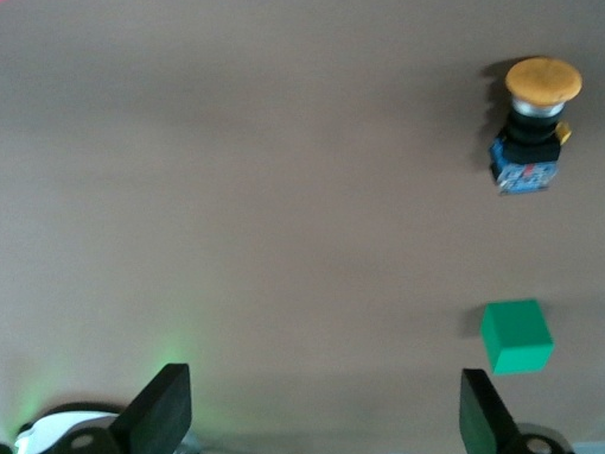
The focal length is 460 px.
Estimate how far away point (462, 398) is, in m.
0.147
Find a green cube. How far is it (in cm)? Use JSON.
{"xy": [515, 333], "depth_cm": 41.9}
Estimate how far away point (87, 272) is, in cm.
36.9
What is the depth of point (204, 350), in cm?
46.8
